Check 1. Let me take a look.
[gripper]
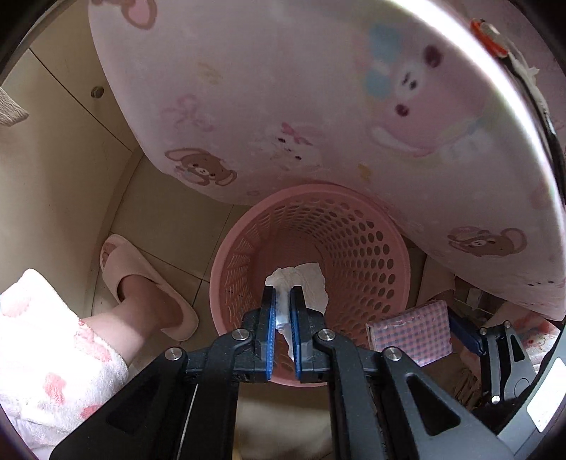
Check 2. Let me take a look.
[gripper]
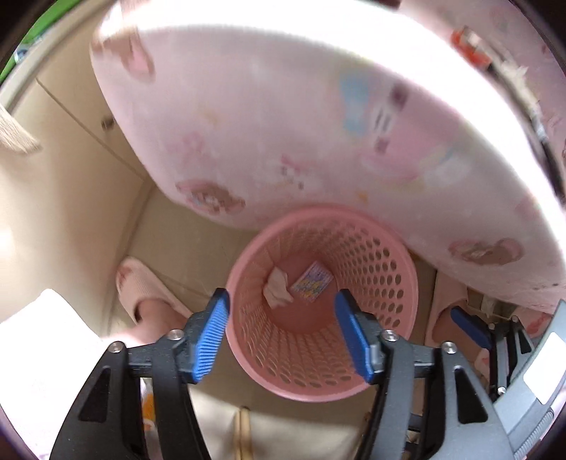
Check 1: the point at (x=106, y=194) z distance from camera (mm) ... 327
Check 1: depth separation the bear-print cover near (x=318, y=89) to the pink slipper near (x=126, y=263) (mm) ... 271
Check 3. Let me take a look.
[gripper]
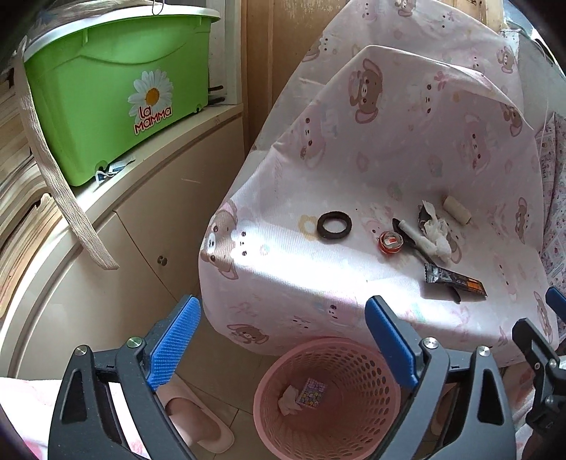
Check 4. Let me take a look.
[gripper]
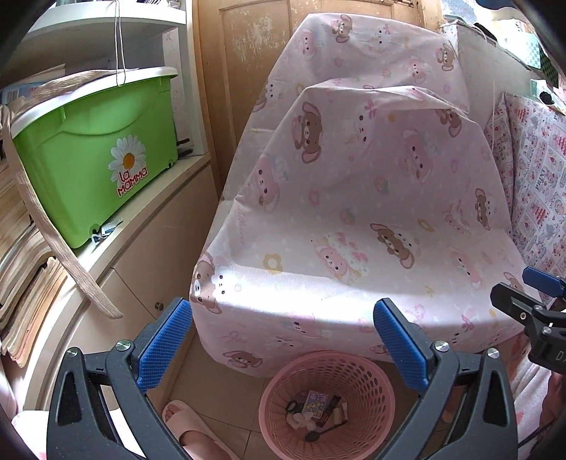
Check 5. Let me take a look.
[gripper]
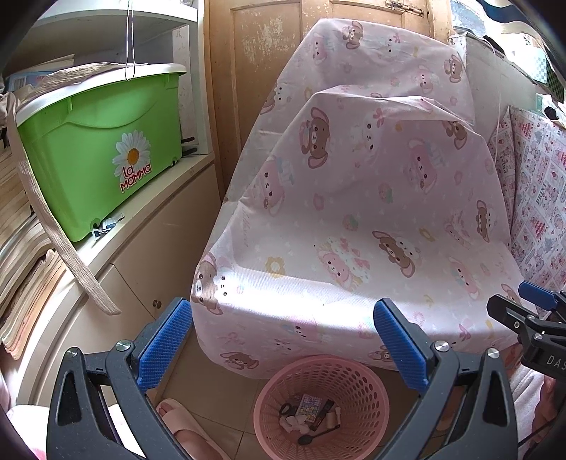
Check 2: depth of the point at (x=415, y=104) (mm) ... 43
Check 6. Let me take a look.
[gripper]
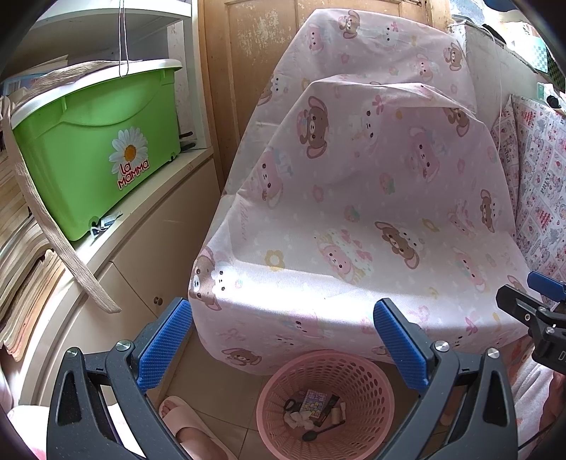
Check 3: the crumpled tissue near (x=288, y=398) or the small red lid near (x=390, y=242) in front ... small red lid
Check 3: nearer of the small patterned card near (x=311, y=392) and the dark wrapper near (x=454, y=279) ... dark wrapper
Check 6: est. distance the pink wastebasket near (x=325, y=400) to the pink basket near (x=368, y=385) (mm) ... 162
